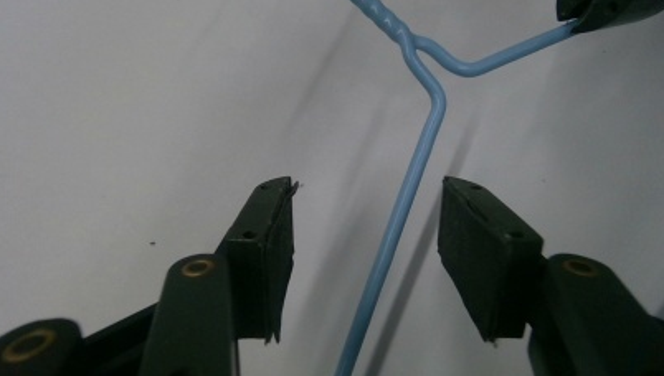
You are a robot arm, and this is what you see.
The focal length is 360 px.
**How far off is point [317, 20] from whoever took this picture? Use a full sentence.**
The estimated depth of point [317, 20] from the camera is 177 mm.

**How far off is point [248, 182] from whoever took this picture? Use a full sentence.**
The estimated depth of point [248, 182] from the camera is 155 mm.

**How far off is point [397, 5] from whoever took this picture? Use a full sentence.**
The estimated depth of point [397, 5] from the camera is 170 mm.

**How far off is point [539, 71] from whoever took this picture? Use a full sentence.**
The estimated depth of point [539, 71] from the camera is 145 mm.

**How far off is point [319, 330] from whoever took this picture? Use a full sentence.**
The estimated depth of point [319, 330] from the camera is 130 mm.

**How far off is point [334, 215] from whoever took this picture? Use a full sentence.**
The estimated depth of point [334, 215] from the camera is 143 mm.

